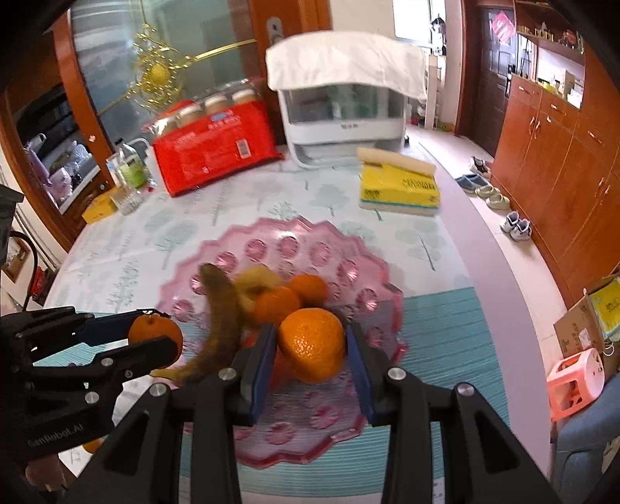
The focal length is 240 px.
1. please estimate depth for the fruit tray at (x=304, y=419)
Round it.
Roughly 18 centimeters.
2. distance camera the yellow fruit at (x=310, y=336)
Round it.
About 11 centimeters from the camera.
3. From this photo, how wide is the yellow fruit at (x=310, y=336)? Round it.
I'd say 3 centimeters.
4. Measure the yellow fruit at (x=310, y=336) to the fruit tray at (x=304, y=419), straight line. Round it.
Straight line: 13 centimeters.
